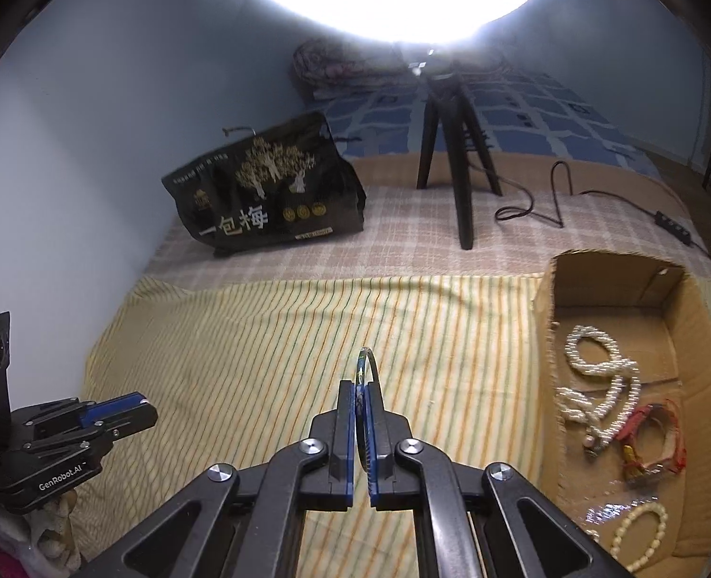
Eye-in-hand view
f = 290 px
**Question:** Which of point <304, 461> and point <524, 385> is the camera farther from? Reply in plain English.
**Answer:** That would be point <524, 385>.

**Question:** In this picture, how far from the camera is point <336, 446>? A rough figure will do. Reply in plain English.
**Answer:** 8 cm or so.

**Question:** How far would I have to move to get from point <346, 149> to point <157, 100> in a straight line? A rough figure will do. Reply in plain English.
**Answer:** My estimate is 43 cm.

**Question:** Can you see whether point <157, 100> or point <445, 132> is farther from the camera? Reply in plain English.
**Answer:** Point <157, 100> lies farther out.

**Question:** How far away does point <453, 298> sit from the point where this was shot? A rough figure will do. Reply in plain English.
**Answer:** The camera is 25 cm from point <453, 298>.

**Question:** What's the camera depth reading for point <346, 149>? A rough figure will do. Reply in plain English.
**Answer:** Approximately 53 cm.

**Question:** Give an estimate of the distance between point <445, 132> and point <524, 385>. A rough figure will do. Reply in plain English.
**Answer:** Straight line: 23 cm.

